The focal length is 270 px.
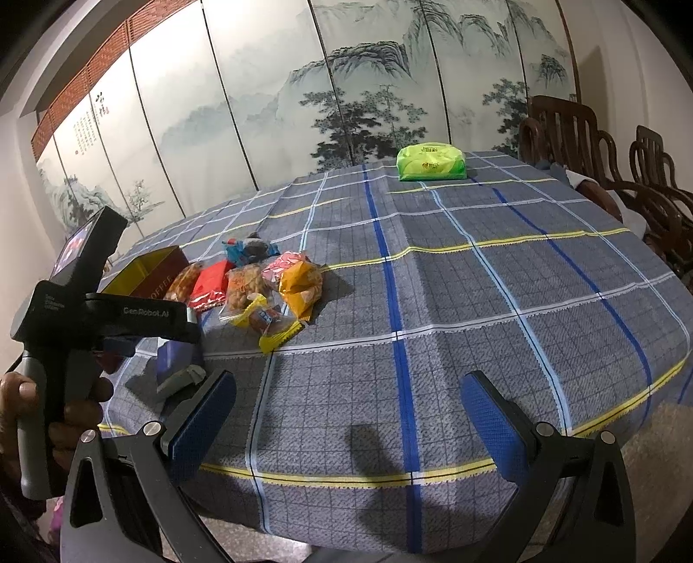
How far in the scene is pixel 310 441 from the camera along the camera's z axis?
15.1cm

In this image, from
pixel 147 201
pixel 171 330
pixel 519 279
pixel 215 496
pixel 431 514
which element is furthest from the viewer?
pixel 147 201

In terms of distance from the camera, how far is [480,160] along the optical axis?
0.55m

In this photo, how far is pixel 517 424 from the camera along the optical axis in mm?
63

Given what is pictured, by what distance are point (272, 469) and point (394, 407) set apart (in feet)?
0.29

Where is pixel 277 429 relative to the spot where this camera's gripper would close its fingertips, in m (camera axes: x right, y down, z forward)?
(-0.050, 0.057, 0.033)

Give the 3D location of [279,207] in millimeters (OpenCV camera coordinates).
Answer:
(-146, -182, 532)

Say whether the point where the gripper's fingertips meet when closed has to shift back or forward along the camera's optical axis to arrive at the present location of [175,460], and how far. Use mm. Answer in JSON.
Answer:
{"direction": "back", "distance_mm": 75}

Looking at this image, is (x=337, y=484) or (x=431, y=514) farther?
(x=337, y=484)

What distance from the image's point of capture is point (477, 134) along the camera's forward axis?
1044mm

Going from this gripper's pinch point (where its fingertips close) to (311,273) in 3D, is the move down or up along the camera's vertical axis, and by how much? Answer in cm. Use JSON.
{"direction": "up", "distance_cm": 5.5}

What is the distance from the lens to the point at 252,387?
19.3cm

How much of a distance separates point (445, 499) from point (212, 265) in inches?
15.49

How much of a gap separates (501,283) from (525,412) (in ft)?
0.42

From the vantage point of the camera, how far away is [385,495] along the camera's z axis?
11.9 cm

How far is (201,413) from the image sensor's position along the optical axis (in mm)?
74

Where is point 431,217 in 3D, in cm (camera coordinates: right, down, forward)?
(11.5, -10.4, 34.5)

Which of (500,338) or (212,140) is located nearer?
(500,338)

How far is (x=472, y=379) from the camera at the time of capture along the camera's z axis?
9.5 cm

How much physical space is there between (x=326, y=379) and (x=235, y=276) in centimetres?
18.0

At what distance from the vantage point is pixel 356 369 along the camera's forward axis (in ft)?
0.62

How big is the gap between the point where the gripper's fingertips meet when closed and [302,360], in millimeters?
86

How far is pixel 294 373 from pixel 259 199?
22.80 inches

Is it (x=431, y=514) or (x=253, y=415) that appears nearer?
(x=431, y=514)

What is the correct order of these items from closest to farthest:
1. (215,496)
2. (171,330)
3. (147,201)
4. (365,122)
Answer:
1. (215,496)
2. (171,330)
3. (365,122)
4. (147,201)

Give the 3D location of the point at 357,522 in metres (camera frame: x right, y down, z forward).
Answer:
(0.005, 0.128, 0.108)

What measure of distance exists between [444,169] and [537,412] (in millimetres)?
449
